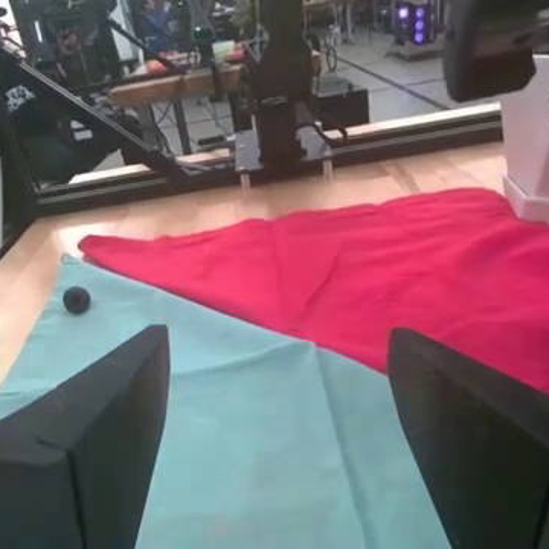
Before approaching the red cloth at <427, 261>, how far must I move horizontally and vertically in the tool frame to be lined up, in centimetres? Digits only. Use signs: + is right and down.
14.2, 7.7
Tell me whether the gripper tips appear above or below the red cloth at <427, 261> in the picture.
below
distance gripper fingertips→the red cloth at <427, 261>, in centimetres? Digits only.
32.7
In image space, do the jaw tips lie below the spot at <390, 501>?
no
